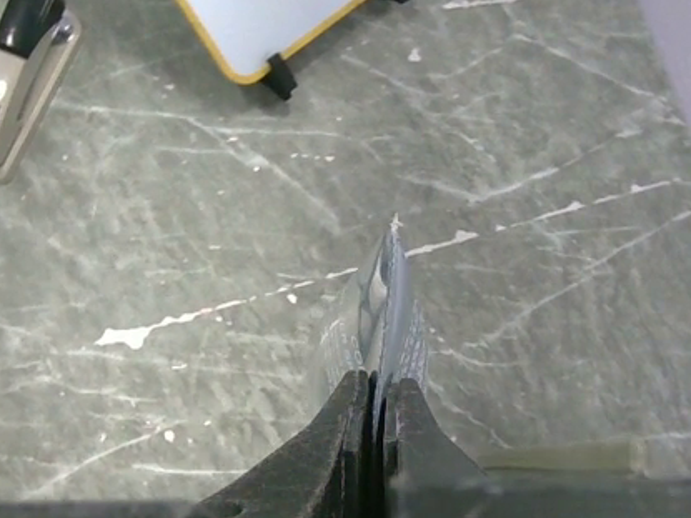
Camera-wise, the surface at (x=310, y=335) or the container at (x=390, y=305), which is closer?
It looks like the container at (x=390, y=305) is nearer.
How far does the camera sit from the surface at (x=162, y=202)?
It's roughly 54.8 cm from the lens.
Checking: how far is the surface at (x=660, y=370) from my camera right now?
Around 58.5 cm.
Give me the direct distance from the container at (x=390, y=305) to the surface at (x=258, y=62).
Close to 46.1 cm.
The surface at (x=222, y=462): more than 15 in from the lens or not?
yep
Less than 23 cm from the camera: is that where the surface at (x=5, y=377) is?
nope
